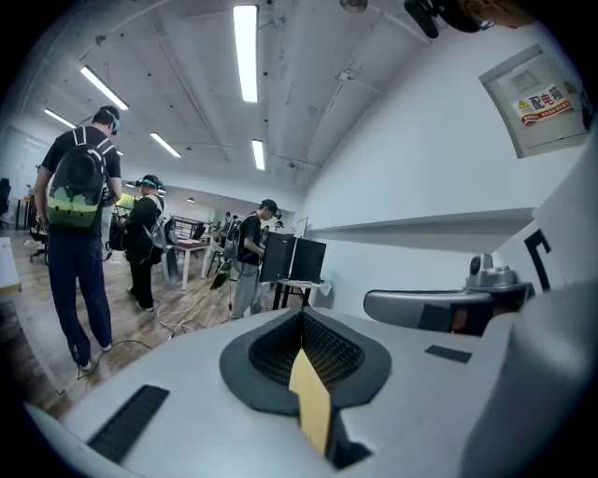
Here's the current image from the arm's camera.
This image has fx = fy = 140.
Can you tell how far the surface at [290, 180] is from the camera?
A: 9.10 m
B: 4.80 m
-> B
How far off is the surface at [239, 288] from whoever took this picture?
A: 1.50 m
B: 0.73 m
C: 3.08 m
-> A
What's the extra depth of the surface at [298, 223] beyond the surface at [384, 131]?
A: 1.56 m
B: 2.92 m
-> B
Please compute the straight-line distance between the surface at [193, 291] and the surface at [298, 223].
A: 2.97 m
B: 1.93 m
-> A
